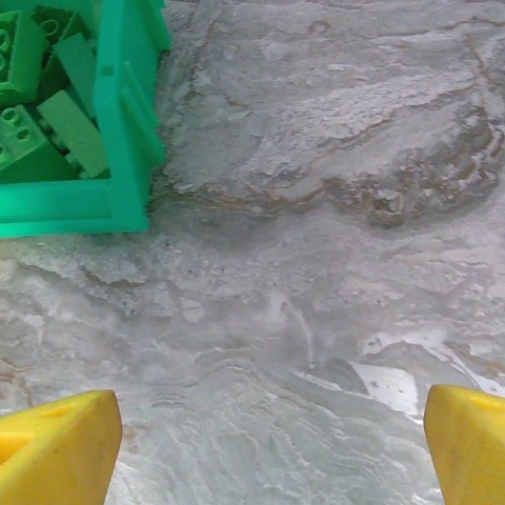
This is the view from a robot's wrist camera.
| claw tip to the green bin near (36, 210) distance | 0.18 m |
